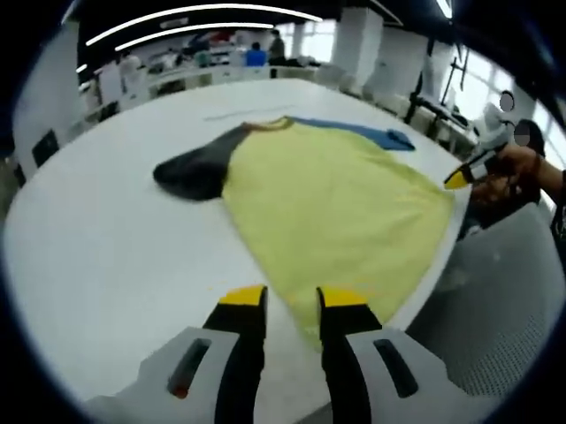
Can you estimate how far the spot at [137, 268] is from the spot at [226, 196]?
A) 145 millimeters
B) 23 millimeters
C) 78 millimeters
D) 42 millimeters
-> A
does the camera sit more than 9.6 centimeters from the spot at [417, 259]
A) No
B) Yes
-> B
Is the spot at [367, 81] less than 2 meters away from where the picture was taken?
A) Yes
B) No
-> B
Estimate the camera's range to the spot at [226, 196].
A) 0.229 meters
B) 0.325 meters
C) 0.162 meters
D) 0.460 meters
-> A
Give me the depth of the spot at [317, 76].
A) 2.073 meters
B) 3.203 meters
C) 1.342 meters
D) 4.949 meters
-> A
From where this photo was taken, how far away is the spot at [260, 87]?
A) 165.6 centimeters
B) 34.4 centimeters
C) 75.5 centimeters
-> C
